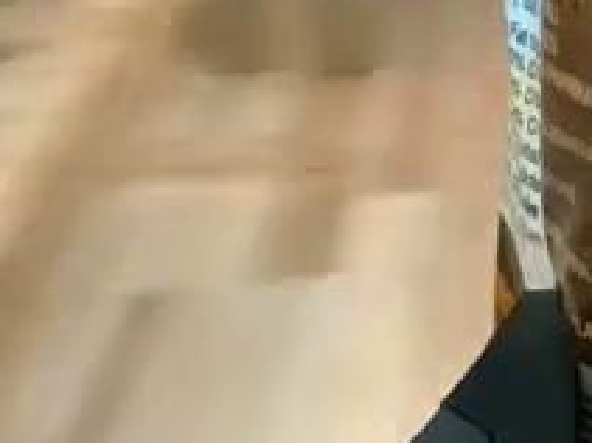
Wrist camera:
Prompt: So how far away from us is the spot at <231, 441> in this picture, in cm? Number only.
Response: 34.3

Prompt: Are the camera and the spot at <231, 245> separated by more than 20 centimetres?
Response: yes

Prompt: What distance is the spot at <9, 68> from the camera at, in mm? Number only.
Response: 216

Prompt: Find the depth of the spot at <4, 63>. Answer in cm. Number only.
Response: 21.8

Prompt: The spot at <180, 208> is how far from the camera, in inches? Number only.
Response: 17.7

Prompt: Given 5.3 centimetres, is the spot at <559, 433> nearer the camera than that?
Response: no

